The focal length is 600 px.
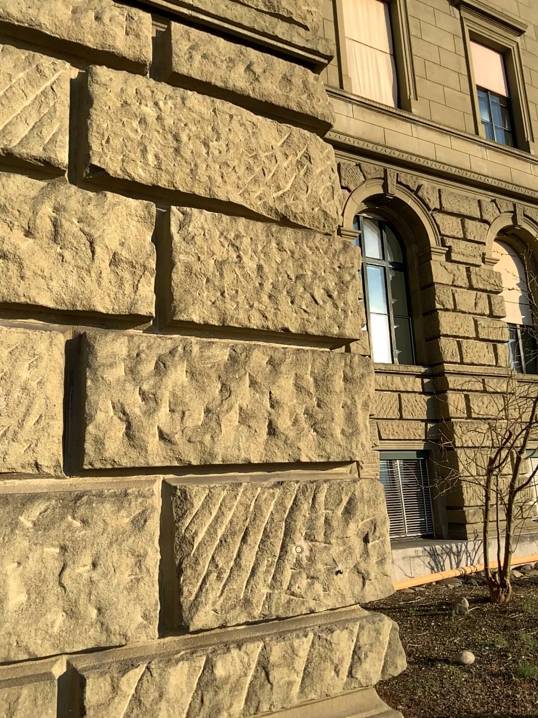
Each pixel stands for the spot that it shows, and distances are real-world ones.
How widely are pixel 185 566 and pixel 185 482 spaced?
27 cm

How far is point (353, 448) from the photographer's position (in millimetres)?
2289

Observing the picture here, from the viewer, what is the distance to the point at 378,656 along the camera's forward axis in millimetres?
2172

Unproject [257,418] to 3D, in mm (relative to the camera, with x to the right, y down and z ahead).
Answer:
(-36, 239, 2139)

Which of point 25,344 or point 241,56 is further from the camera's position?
point 241,56

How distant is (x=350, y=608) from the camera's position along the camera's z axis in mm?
2170

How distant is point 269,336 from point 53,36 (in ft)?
4.32

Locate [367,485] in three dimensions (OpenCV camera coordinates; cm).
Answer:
(38, 51, 228)

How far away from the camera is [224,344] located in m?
2.15

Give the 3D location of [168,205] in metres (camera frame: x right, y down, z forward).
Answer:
(-0.37, -0.54, 2.21)

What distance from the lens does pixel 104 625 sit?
173cm

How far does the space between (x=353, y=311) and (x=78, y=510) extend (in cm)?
132

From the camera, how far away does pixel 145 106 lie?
7.29 ft

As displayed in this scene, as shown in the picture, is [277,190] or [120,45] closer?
[120,45]

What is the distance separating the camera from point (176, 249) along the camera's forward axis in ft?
7.08

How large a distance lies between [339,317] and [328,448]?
544 mm

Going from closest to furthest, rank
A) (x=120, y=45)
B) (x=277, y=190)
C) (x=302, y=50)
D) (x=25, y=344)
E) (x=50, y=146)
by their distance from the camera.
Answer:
(x=25, y=344) < (x=50, y=146) < (x=120, y=45) < (x=277, y=190) < (x=302, y=50)

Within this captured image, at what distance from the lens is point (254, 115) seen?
8.29ft

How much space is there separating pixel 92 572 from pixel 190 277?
40.6 inches

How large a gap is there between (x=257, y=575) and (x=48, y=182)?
149cm

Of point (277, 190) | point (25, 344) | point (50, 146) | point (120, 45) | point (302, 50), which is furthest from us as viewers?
point (302, 50)

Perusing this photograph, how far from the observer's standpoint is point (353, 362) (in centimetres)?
239
